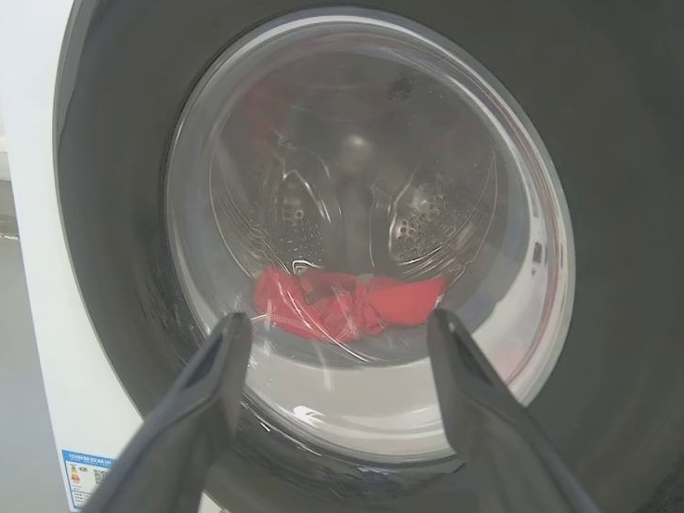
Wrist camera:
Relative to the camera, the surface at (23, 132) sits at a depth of 369 millimetres.
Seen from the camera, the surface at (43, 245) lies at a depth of 406 millimetres.
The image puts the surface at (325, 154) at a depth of 426 millimetres.
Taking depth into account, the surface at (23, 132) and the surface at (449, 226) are 379 millimetres apart.
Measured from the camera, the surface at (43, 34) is 342 millimetres away.
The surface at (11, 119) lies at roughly 365 millimetres from the camera.
